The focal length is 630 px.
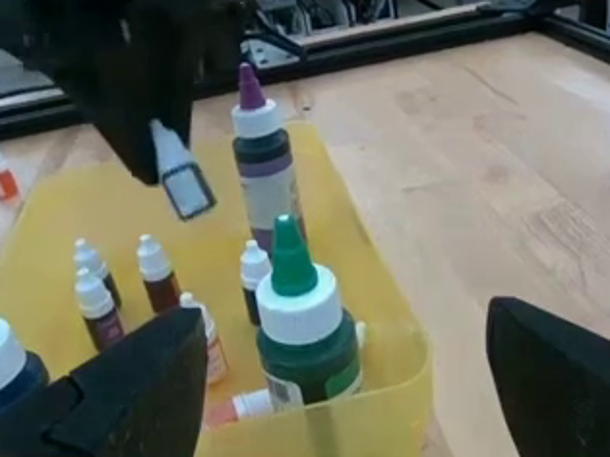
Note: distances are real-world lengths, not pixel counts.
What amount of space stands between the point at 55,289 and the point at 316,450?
21.0 cm

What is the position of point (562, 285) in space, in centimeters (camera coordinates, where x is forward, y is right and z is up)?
(33.7, 13.6, -3.0)

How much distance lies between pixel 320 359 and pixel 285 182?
0.20 meters

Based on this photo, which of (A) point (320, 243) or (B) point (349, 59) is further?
(B) point (349, 59)

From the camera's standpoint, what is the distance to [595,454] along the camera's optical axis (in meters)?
0.08

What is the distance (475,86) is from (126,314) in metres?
0.40

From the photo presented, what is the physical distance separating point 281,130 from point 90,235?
0.478 feet

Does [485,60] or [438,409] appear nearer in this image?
[438,409]

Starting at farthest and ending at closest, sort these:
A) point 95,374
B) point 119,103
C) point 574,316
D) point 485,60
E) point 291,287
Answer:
point 485,60 > point 574,316 > point 119,103 > point 291,287 > point 95,374

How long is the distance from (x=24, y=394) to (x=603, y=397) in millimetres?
194

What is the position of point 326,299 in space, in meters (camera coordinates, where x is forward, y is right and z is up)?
(0.192, 0.006, -0.021)

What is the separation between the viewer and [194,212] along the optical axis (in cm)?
29.9

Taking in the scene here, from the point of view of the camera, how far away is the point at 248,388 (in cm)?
30.6

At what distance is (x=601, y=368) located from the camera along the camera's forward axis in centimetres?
7.7

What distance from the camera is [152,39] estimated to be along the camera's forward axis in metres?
0.27

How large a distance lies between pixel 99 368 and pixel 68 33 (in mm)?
206

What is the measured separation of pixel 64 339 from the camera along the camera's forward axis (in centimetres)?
35.2

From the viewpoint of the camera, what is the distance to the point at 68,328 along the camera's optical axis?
0.36 meters

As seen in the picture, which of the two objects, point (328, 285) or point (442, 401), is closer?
point (328, 285)

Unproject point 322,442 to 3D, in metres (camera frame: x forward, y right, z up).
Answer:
(0.201, 0.005, -0.068)

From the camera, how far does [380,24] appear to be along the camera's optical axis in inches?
30.42

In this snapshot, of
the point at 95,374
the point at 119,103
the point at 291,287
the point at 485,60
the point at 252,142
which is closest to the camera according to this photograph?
the point at 95,374

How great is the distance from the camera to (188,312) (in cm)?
9.7
